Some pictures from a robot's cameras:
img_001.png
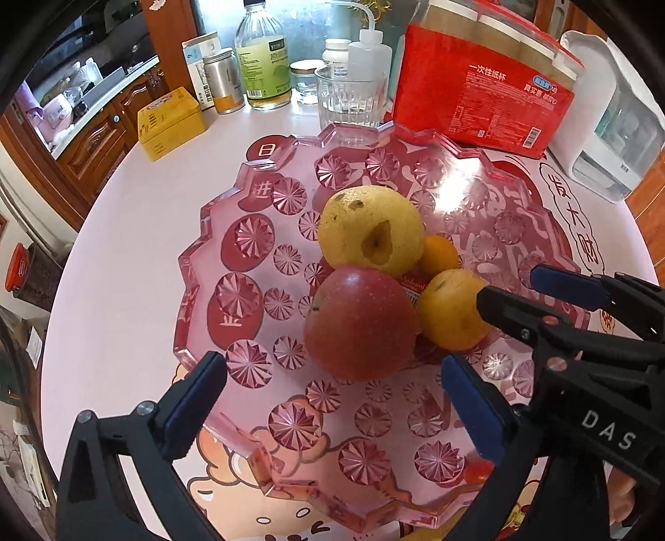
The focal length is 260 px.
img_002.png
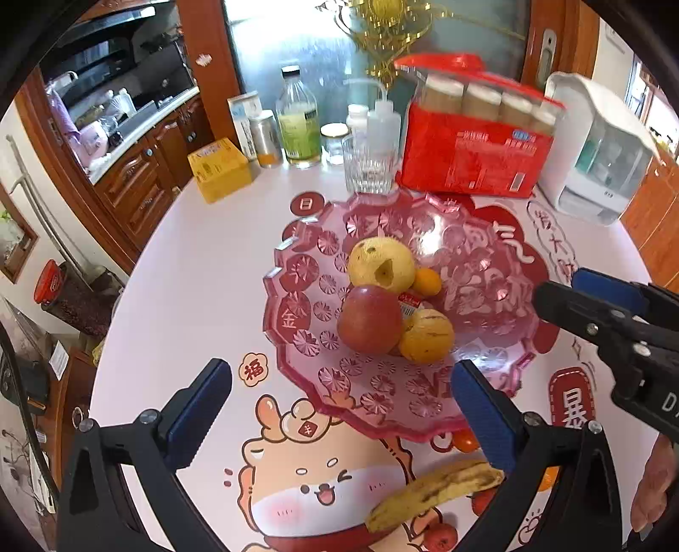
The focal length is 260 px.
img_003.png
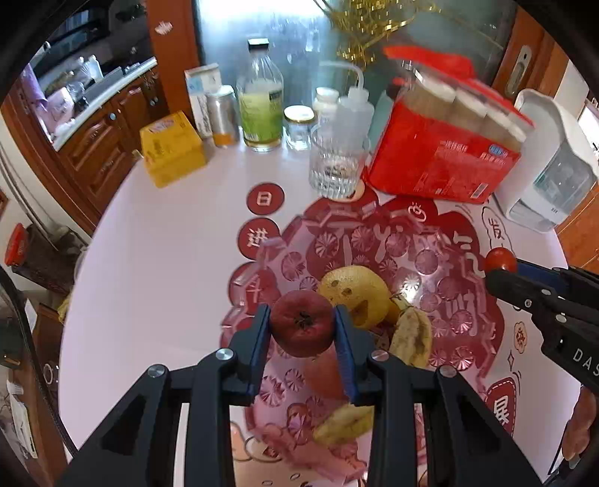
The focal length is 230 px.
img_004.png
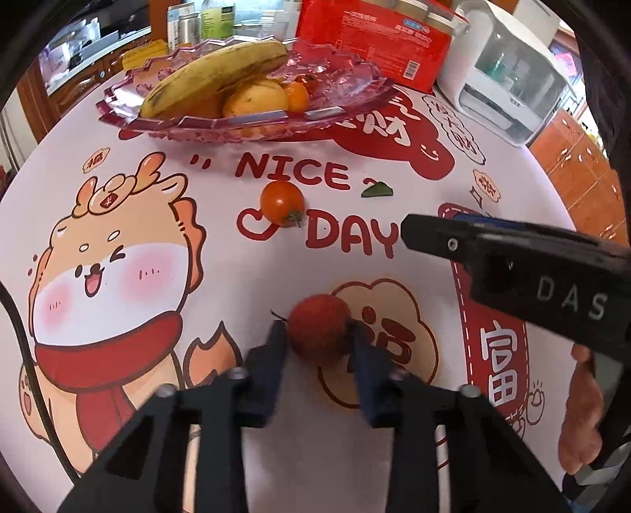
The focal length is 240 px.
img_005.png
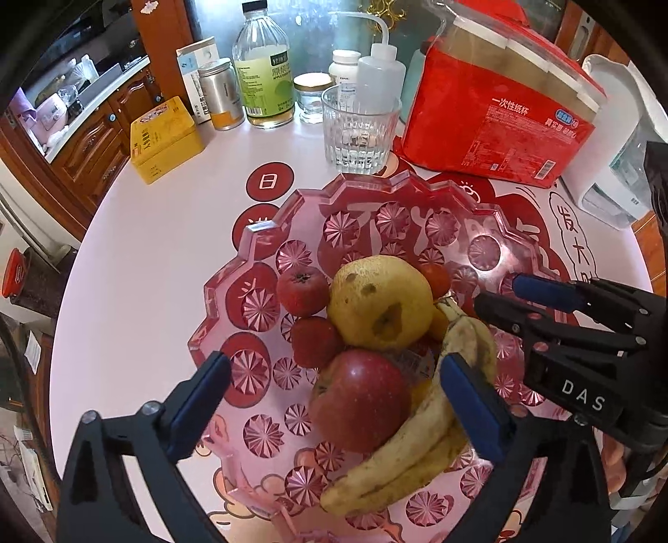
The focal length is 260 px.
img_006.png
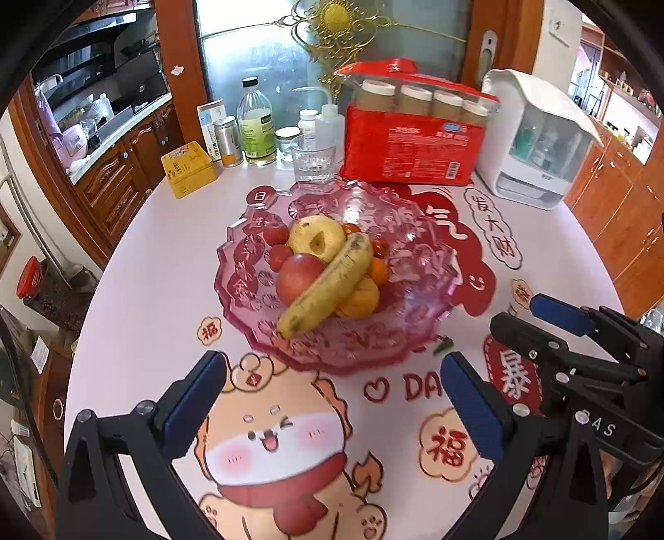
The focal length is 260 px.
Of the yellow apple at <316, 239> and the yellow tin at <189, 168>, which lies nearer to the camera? The yellow apple.
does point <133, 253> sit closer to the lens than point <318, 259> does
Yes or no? No.
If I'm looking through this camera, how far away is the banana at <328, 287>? Roughly 232 millimetres.
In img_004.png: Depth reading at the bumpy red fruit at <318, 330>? Roughly 108 millimetres.
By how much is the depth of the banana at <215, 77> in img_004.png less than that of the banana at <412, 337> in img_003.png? 41 millimetres.
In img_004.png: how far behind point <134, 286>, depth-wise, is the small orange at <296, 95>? Roughly 64 millimetres.
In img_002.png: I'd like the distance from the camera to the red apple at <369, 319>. Roughly 221 millimetres.
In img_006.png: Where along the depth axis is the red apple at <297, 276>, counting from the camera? Roughly 263 millimetres.
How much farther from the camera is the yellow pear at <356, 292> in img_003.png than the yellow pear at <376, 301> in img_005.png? 47 millimetres.
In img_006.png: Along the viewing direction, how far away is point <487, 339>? Roughly 291 millimetres.
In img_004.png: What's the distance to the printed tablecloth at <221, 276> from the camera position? Roughly 137 millimetres.
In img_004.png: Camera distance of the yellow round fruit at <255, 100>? Roughly 152 millimetres.
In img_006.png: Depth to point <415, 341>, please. Roughly 222 millimetres.
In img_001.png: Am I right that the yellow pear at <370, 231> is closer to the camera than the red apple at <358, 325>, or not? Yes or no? No.
